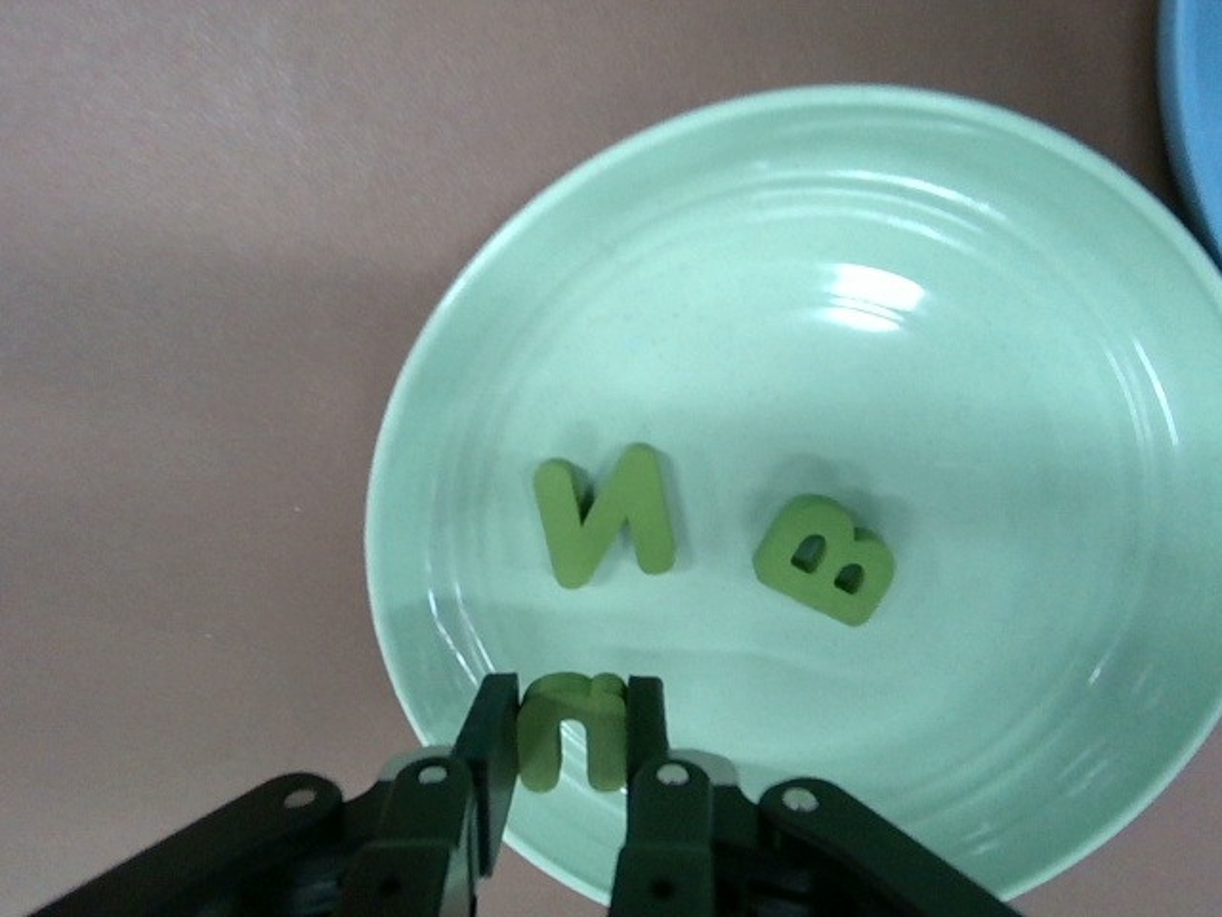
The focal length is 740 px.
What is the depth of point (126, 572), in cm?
19.6
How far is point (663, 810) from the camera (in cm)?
10.9
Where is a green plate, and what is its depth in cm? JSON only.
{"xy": [892, 304], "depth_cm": 16.9}
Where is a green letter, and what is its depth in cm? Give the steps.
Pixel: (579, 526)
Edge pixels: (545, 527), (665, 505)
Span in pixels = sqrt((665 - 545)^2 + (527 - 505)^2) = 122 px
Real span ≈ 2.9 cm
Depth = focal length * real span / span in pixels = 740 * 2.9 / 122 = 17.6 cm
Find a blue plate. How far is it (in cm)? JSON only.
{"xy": [1194, 62], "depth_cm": 13.5}
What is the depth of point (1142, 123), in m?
0.164
